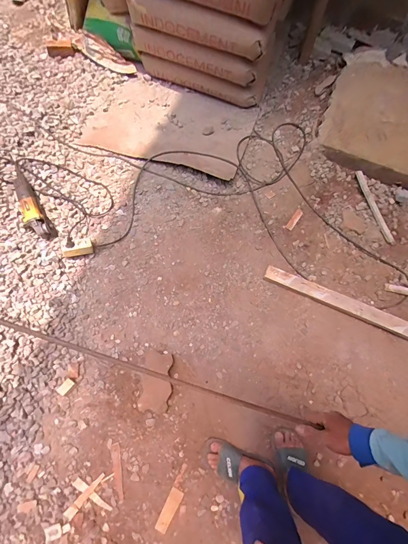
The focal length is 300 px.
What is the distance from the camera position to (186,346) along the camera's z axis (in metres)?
1.165

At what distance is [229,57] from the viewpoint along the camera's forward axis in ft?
3.958

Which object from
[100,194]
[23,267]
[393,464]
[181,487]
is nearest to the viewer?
[393,464]

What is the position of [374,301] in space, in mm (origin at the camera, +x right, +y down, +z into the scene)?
(660, 113, 1164)

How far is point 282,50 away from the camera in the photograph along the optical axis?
143.6 cm

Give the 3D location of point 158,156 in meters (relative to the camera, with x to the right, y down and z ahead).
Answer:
(-0.197, -0.505, 1.309)

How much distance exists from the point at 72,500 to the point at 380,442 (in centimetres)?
103.5

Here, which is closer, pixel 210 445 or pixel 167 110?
pixel 210 445

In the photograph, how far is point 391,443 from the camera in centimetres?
46.9

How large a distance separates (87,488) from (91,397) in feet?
0.954

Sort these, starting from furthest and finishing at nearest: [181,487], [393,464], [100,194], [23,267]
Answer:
[100,194] → [23,267] → [181,487] → [393,464]

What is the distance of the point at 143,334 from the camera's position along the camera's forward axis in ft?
3.888

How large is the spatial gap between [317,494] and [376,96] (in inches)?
49.05

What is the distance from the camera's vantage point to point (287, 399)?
1113 millimetres

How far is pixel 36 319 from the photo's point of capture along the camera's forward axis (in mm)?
1152

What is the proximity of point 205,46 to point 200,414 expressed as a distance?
143.9 centimetres

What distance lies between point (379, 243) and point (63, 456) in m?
1.428

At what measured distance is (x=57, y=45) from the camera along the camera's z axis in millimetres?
1478

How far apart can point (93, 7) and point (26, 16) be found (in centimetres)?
47.0

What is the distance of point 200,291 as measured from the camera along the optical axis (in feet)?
4.014

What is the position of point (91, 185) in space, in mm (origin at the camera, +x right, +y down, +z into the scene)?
(-492, -376, 1308)

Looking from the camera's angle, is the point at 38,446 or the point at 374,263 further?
the point at 374,263

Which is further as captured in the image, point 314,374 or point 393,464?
point 314,374
